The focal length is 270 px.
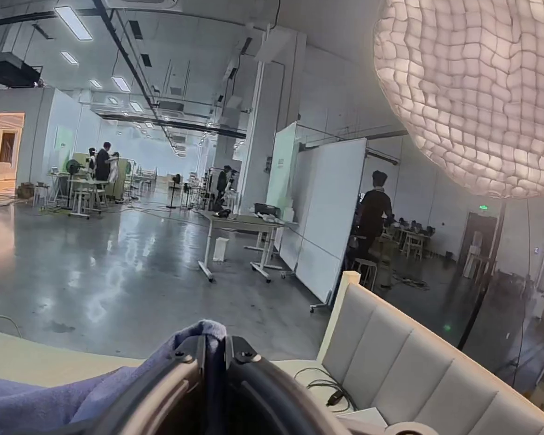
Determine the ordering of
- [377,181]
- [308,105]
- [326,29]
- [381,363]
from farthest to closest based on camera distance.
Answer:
1. [308,105]
2. [326,29]
3. [377,181]
4. [381,363]

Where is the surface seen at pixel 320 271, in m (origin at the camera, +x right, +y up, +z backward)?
(0.557, -0.588, -2.927)

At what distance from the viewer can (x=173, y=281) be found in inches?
101.60

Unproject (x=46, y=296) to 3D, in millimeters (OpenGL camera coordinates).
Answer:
(-1810, -653, -1560)

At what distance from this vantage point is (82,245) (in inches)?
113.81

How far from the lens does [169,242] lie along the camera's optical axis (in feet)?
12.973

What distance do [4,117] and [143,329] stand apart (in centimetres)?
686.9

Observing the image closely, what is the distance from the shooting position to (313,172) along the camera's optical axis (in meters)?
3.538

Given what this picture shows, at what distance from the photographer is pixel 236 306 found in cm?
236.6

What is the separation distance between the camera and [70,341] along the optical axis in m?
1.219

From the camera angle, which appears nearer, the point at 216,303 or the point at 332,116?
the point at 216,303

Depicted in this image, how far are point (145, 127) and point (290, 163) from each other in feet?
13.921

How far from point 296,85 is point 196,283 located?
5.059 m

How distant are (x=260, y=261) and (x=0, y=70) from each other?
6961mm

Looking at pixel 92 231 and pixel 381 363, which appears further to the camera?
pixel 92 231

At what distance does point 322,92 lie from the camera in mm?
6358

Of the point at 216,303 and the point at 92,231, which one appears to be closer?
the point at 216,303

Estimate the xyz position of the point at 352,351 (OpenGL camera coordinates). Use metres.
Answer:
(0.292, -0.443, -0.820)

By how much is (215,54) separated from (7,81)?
542.8cm

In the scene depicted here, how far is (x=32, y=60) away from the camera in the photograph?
3.828 m

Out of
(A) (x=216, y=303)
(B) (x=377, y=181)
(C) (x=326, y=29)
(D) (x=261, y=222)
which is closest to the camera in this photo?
(A) (x=216, y=303)

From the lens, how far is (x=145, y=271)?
8.702 feet

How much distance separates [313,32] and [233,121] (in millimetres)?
3060
